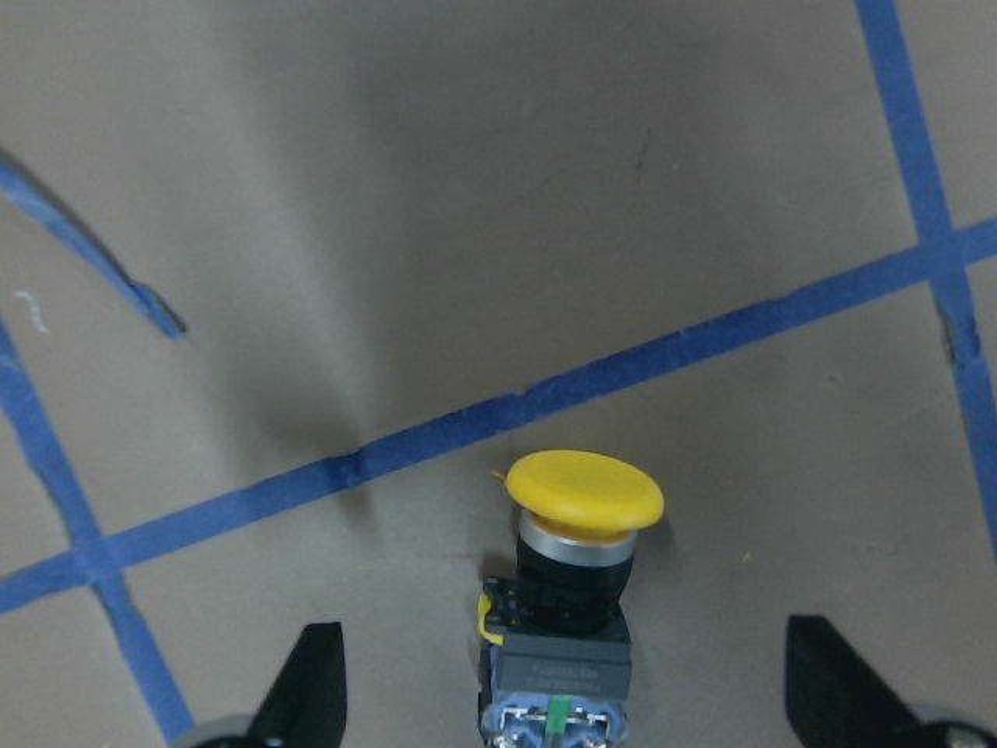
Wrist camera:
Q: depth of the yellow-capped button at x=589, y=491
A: About 0.160 m
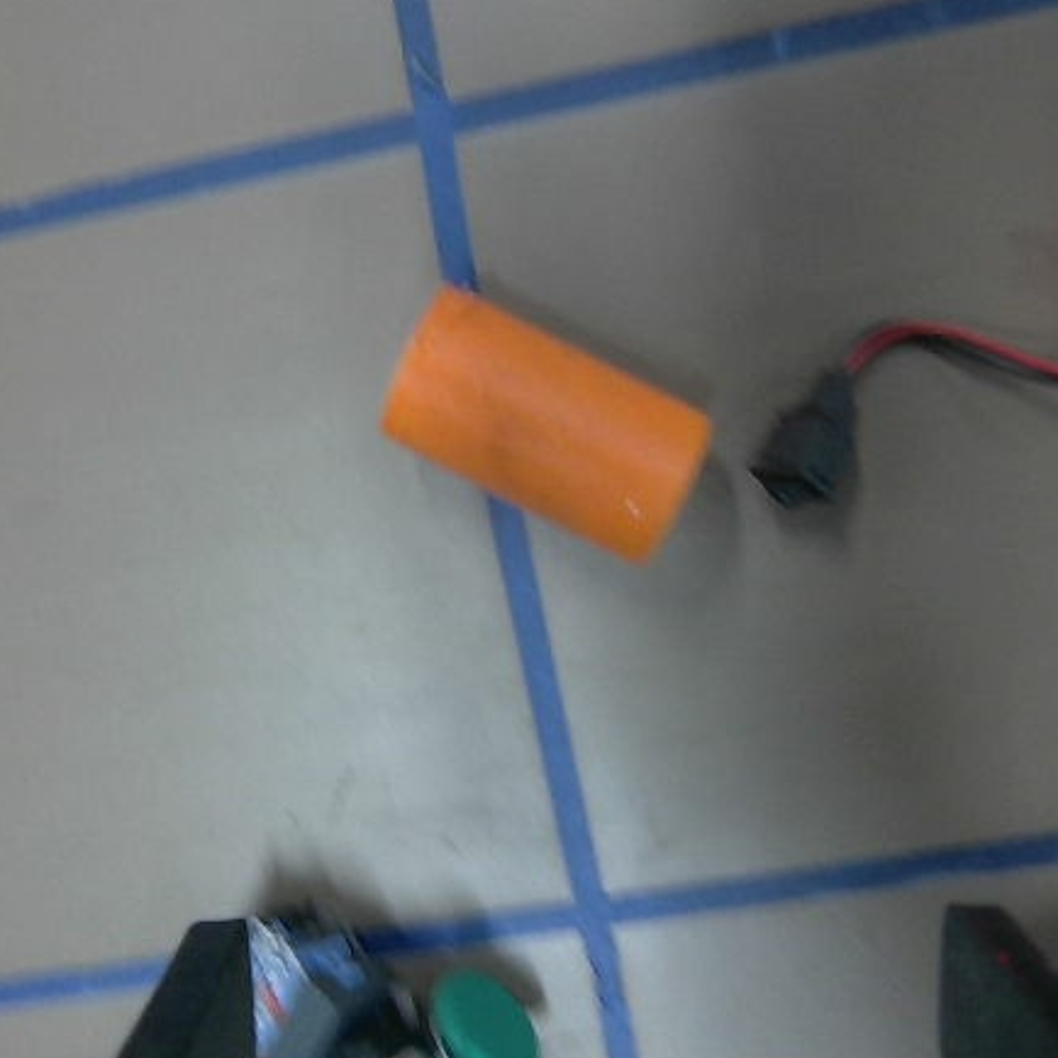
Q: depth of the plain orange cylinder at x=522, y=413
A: About 0.299 m
